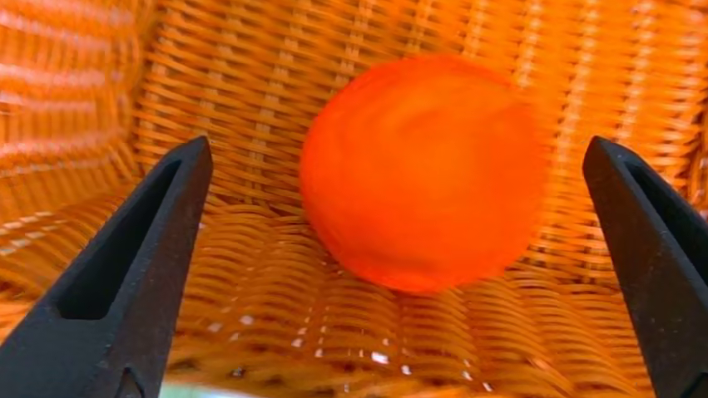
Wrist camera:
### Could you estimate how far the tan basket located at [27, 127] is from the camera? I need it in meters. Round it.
0.17 meters

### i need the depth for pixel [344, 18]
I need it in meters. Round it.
0.22 meters

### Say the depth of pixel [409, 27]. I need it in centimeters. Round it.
22 centimeters

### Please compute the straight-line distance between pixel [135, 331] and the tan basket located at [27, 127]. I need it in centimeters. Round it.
13 centimeters

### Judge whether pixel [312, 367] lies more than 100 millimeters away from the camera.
yes

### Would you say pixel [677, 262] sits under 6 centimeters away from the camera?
no

